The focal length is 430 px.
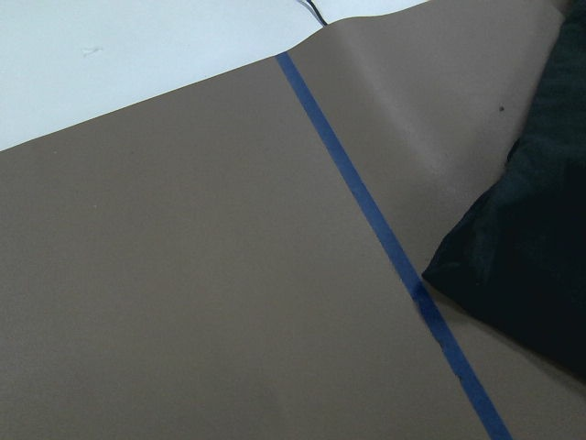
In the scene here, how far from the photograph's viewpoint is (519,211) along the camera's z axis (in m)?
0.258

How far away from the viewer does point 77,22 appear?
0.500 metres

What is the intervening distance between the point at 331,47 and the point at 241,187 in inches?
5.37

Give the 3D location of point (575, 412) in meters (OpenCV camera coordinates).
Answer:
(0.147, 0.099, 0.220)

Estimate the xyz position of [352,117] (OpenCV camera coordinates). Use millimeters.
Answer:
(42, -75, 303)

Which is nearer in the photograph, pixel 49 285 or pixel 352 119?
pixel 49 285

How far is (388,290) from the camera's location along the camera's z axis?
25.3cm

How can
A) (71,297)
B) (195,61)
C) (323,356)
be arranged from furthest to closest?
1. (195,61)
2. (71,297)
3. (323,356)

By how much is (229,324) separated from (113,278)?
7.9cm

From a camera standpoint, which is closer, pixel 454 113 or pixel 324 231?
pixel 324 231

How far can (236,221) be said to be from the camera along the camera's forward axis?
0.276m

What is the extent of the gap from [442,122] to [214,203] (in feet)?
0.551

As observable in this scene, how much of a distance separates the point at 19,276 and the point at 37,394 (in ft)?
0.245

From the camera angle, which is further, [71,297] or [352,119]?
[352,119]

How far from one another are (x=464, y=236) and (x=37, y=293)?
264 mm

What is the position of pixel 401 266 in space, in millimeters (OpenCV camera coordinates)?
(65, 27, 258)

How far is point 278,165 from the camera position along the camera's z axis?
0.954 feet

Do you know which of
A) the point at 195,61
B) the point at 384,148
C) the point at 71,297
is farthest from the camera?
the point at 195,61

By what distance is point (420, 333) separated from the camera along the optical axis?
9.51 inches

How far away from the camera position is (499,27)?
1.091 ft

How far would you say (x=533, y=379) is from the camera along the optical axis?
0.228m

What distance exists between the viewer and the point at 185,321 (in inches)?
9.89

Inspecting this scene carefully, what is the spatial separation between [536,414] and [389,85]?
22.8 cm
